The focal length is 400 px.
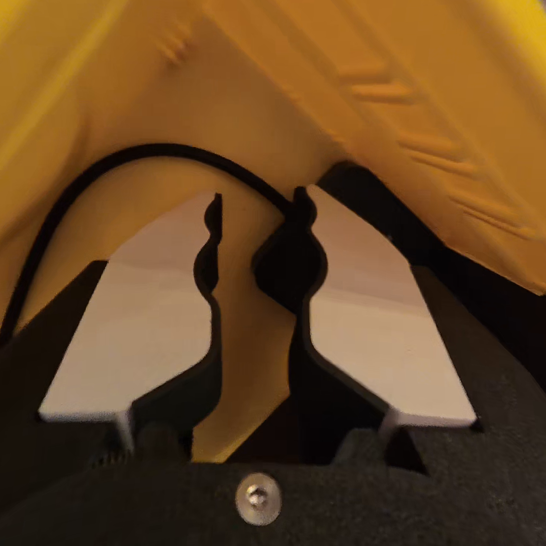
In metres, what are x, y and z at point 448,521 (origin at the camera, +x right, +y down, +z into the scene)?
(0.021, 0.029, 0.053)

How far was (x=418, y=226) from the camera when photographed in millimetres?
158

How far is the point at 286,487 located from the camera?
0.06 meters

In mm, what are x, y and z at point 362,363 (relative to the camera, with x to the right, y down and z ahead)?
(16, 15, 74)

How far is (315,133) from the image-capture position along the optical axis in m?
0.15

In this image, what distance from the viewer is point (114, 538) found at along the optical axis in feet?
0.16

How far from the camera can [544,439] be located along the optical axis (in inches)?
2.58

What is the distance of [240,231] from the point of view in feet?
0.52

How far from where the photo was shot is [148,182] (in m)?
0.14

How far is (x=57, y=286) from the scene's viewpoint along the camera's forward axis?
0.506 feet

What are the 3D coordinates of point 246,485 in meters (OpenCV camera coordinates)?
(-0.004, 0.026, 0.055)

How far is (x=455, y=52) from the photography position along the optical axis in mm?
53
